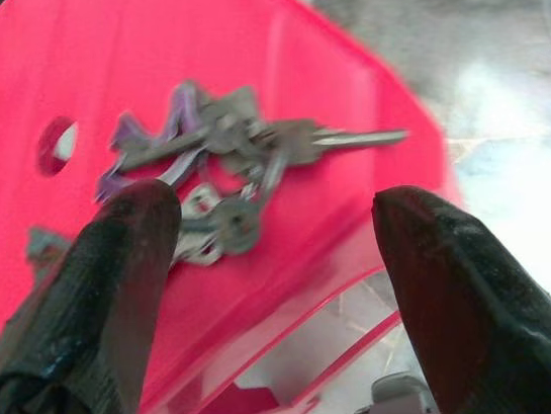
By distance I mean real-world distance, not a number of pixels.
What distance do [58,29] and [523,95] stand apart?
57.3cm

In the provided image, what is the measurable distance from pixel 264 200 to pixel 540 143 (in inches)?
21.51

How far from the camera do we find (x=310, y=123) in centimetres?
12.8

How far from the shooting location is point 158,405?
13.3 centimetres

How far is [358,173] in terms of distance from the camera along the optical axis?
12.4 centimetres

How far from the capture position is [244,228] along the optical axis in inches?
4.86

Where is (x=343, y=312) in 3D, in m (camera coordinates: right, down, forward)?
(0.094, 0.147, 0.576)

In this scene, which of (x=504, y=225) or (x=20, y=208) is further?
(x=504, y=225)

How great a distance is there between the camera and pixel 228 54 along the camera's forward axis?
15.4cm

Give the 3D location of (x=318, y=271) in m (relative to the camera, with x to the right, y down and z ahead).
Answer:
(0.013, 0.020, 0.126)

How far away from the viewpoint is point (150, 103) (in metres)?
0.165

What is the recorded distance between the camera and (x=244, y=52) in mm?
152

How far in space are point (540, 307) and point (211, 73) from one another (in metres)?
0.132

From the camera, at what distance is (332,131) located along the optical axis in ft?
0.415

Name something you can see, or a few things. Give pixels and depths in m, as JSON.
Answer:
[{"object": "keys", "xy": [228, 163], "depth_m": 0.135}]

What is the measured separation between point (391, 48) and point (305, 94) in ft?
1.857

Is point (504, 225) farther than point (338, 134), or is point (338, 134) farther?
point (504, 225)

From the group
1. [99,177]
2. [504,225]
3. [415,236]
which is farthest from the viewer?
[504,225]
